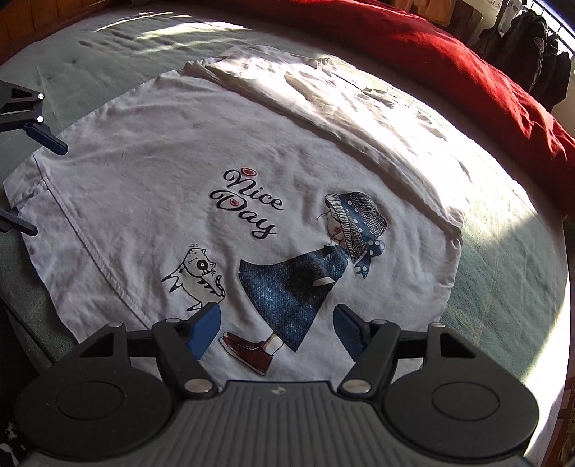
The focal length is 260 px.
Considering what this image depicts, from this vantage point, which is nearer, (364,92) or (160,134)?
(160,134)

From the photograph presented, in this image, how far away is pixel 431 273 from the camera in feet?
0.75

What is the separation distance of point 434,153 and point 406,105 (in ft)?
0.44

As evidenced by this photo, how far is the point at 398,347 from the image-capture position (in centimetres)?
8.1

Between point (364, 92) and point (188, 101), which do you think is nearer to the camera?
point (188, 101)

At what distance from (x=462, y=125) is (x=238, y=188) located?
512 mm

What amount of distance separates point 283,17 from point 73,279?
75.0cm

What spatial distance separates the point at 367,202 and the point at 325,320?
0.12 meters

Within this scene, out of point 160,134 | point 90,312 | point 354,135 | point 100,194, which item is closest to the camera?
point 90,312

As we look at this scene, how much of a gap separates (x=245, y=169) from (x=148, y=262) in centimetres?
12.5

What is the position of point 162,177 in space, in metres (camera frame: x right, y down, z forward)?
(-0.109, -0.065, 0.231)

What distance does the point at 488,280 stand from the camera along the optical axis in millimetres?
248

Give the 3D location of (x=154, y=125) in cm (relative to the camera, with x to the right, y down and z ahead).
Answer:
(-14.3, -14.1, 26.5)

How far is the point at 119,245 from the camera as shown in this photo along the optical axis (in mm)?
189

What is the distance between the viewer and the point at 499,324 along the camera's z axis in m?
0.22

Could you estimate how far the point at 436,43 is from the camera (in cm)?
40.6

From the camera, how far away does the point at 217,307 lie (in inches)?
5.19

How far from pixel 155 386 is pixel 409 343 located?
0.08 meters

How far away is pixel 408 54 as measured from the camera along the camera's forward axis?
43.4 centimetres

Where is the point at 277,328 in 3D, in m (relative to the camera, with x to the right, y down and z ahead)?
(0.000, 0.058, 0.186)

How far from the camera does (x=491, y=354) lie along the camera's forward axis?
0.20 metres

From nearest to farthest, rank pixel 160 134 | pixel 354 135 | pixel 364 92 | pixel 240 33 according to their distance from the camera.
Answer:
pixel 160 134
pixel 354 135
pixel 364 92
pixel 240 33
